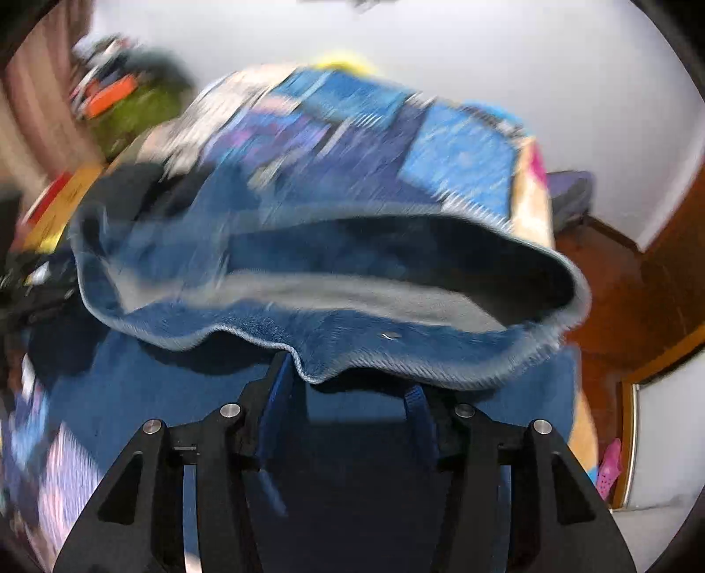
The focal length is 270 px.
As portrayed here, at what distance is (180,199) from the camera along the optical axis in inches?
10.63

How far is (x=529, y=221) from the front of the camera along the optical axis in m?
0.382

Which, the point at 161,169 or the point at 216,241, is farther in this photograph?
the point at 161,169

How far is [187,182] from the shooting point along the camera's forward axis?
11.14 inches

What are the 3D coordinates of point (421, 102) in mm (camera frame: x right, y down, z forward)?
(143, -350, 396)

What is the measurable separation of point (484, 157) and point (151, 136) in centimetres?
106.7

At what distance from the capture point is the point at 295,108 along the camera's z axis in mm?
394

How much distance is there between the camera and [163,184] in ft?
1.091

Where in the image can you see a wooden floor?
[617,273]

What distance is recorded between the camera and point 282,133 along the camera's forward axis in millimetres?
367

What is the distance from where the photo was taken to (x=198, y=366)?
0.447ft

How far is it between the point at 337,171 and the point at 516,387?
1.126 ft

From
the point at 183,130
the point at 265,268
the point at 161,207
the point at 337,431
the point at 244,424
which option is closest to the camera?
the point at 244,424

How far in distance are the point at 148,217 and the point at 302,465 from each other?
13.34 inches

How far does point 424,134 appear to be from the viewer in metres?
0.393

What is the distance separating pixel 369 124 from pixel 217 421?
46.3cm

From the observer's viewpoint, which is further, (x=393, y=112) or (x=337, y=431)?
(x=393, y=112)

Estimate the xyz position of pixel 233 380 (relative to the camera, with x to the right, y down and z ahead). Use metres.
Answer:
(-0.059, 0.047, 0.133)
